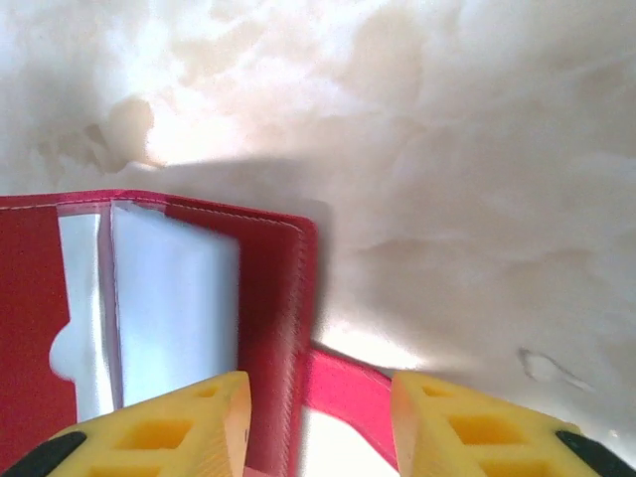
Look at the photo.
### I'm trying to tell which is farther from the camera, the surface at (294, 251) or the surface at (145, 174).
surface at (145, 174)

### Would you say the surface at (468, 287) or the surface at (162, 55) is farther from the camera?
surface at (162, 55)

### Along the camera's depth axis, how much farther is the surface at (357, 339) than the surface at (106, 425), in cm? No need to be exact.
5

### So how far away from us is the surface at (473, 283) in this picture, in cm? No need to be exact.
10

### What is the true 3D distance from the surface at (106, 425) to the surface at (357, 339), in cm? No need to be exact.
7

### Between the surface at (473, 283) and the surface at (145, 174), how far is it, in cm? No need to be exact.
12

